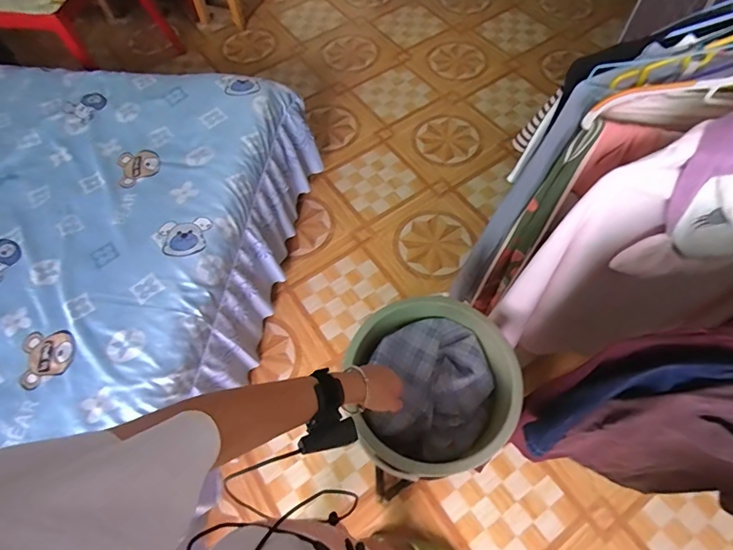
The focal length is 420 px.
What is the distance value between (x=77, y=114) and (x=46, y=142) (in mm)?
136

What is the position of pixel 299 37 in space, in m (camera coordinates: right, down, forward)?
(-0.347, -1.232, 2.195)

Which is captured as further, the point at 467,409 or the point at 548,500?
the point at 548,500

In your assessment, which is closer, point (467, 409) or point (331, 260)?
point (467, 409)

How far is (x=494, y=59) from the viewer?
2170 mm

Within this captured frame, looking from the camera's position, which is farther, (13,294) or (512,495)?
(512,495)

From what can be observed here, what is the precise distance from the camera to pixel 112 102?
140.3 centimetres

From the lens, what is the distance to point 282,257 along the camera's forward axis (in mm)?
1607

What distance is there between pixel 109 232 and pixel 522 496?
4.648 feet

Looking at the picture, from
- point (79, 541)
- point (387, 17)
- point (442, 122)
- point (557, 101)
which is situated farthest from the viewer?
point (387, 17)

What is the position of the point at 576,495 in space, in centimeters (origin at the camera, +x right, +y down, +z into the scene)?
(62.8, 65.8, 126.5)

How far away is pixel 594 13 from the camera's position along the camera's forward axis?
7.430 ft

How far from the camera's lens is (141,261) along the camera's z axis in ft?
3.708

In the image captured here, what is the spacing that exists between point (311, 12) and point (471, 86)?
966 mm

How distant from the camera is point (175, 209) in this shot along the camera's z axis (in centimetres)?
118.6

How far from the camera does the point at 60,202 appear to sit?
3.995ft

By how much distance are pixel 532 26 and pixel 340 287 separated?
1827mm

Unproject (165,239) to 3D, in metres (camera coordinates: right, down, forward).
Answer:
(-0.548, -0.097, 1.153)

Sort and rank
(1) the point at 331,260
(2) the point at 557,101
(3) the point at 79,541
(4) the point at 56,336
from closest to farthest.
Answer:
(3) the point at 79,541
(2) the point at 557,101
(4) the point at 56,336
(1) the point at 331,260

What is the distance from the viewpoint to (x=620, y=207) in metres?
0.614

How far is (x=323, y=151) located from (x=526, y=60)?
3.832ft

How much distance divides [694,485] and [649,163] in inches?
18.98

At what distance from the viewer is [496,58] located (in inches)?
85.39
